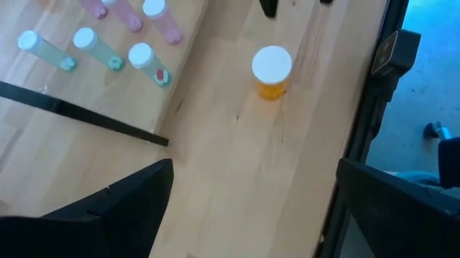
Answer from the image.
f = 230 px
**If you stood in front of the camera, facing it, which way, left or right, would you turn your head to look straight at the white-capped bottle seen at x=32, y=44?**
right

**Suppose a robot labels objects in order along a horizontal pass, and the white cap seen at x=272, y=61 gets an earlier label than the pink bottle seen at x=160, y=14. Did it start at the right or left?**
right

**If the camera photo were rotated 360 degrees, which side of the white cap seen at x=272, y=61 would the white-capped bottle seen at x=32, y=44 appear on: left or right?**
left

